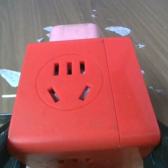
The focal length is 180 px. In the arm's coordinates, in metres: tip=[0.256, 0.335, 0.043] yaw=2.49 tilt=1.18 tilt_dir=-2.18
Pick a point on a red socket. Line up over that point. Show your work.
Red socket: pixel (74, 100)
Going straight down, the gripper lands at: (84, 125)
Gap right in the image ≈ -0.001 m
Gap up in the image ≈ 0.000 m
Image right, in the arm's axes = (cos(yaw), sin(yaw)) = (cos(2.49), sin(2.49)) = (-0.795, 0.606)
Image up, in the arm's axes = (-sin(yaw), cos(yaw)) = (-0.606, -0.795)
Move = gap right · image right + gap up · image up = -0.001 · (-0.795, 0.606) + 0.000 · (-0.606, -0.795) = (0.001, -0.001) m
Goal = tip + move = (0.256, 0.335) + (0.001, -0.001) = (0.257, 0.334) m
Length of the move = √(0.001² + (-0.001)²) = 0.001 m
Lined up already (within 0.02 m)? 0.001 < 0.02, so yes
